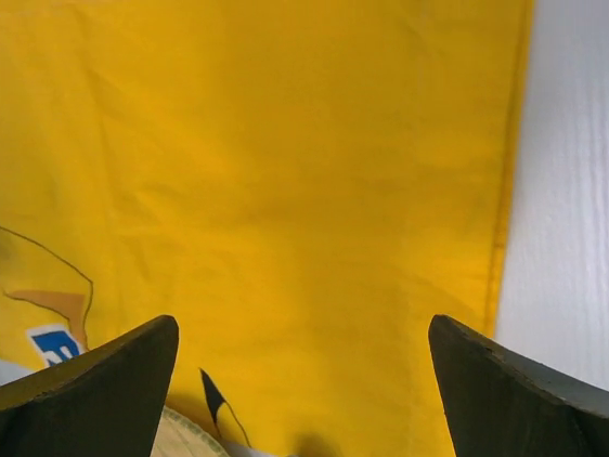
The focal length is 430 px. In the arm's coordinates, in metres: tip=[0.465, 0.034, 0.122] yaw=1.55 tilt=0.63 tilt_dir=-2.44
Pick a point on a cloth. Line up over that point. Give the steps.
Cloth: at (277, 173)
Where the gripper would land: (384, 233)
Error right in the image ≈ -0.066 m
Error up in the image ≈ 0.027 m
Image right, in the arm's axes = (cos(yaw), sin(yaw)) = (cos(1.55), sin(1.55)) = (0.021, 1.000)
Image up, in the arm's axes = (-sin(yaw), cos(yaw)) = (-1.000, 0.021)
Move = error right × image right + error up × image up = -0.066 × (0.021, 1.000) + 0.027 × (-1.000, 0.021) = (-0.028, -0.065) m
New position = tip + move = (0.465, 0.034) + (-0.028, -0.065) = (0.437, -0.031) m
Length of the move = √((-0.028)² + (-0.065)²) = 0.071 m
Lined up already (within 0.02 m)? 0.071 ≥ 0.02, so no
